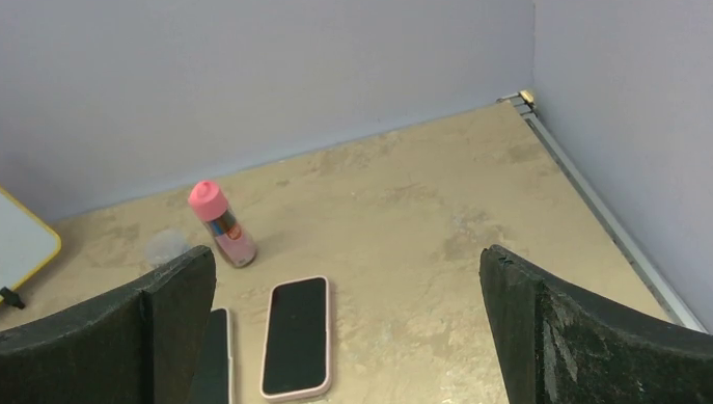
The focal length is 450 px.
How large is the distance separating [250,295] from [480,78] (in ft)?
1.681

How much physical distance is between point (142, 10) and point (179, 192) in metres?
0.306

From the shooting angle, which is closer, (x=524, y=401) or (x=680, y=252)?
(x=524, y=401)

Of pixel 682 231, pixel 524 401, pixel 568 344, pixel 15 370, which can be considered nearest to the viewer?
pixel 15 370

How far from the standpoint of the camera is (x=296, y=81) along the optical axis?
744mm

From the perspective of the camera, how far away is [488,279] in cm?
14.2

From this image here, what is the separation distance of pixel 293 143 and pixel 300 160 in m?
0.046

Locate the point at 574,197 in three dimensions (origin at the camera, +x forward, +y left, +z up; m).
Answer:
(0.564, -0.272, 0.005)

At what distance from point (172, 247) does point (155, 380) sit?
55.0cm

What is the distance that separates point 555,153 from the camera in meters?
0.642

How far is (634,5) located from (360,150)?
1.425 ft

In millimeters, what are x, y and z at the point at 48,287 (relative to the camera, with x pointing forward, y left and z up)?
(698, 487, -135)

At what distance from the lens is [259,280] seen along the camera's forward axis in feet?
1.941

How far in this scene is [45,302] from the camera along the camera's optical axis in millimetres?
674

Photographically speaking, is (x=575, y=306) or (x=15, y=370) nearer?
(x=15, y=370)

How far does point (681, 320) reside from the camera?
42.2cm

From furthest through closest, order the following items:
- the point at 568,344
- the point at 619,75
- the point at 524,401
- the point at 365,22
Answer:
the point at 365,22 → the point at 619,75 → the point at 524,401 → the point at 568,344

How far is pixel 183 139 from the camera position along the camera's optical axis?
2.613 ft

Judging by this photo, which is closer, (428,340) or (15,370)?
(15,370)

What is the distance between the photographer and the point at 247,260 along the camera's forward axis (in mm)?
615

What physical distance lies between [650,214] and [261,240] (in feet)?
1.601

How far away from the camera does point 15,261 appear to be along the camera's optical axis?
68.7 cm

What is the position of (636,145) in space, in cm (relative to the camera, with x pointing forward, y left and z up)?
(48.3, -30.0, 6.0)
